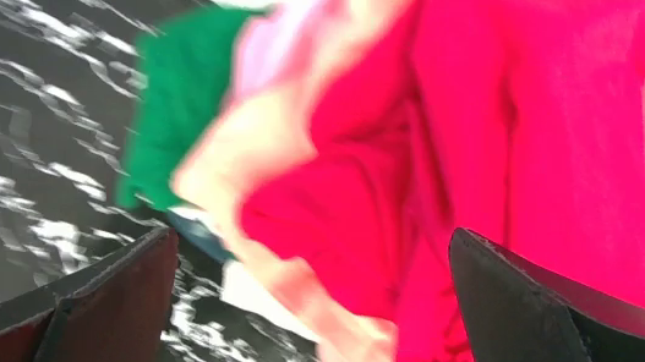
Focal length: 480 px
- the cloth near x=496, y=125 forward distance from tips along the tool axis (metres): 0.081
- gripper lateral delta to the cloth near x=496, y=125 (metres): 0.085 right
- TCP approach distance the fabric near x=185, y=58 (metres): 0.199
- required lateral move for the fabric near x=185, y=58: left
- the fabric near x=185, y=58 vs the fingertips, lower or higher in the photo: higher
